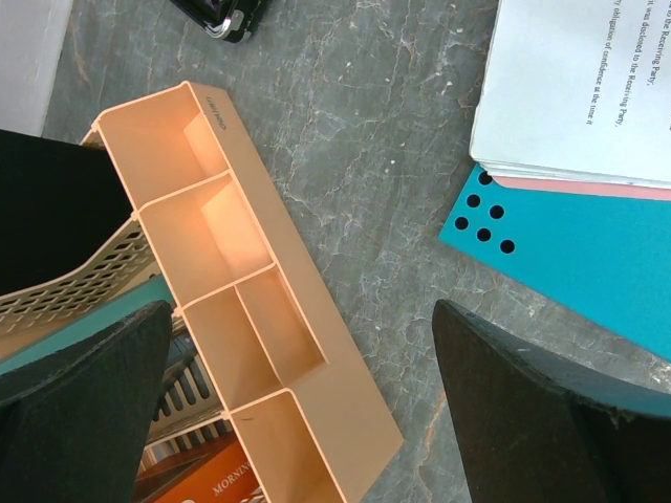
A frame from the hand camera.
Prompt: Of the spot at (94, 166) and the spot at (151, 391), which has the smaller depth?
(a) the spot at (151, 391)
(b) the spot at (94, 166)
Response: (a)

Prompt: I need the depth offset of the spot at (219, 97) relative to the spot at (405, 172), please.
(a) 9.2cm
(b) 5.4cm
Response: (b)

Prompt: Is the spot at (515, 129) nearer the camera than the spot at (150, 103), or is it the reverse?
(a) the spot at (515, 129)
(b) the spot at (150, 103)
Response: (a)

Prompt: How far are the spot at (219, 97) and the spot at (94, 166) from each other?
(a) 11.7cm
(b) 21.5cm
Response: (a)

